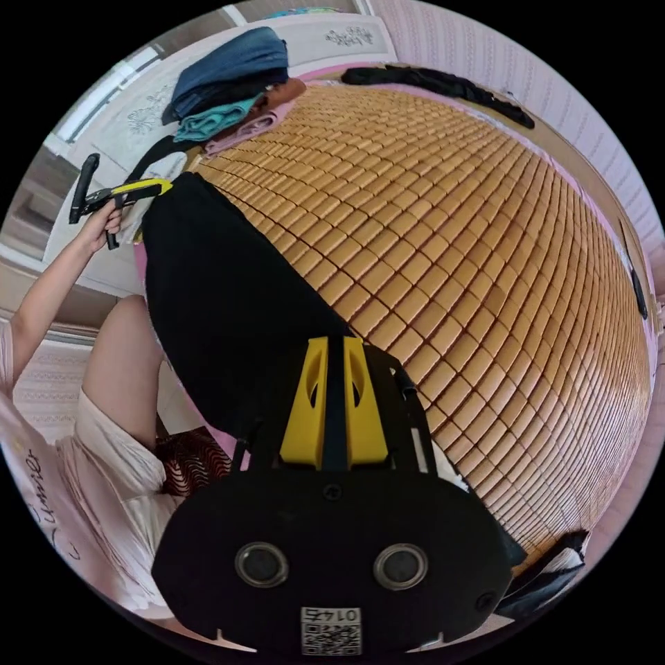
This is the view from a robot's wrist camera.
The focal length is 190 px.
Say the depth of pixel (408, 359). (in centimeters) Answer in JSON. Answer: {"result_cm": 19.9}
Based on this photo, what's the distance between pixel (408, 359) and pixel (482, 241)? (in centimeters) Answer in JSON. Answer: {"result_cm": 20.2}
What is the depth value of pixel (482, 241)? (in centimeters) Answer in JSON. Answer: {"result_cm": 20.0}
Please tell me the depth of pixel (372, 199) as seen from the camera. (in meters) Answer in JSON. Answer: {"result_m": 0.235}
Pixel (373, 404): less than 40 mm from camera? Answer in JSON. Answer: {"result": false}
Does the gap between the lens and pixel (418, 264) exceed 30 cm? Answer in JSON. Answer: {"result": false}
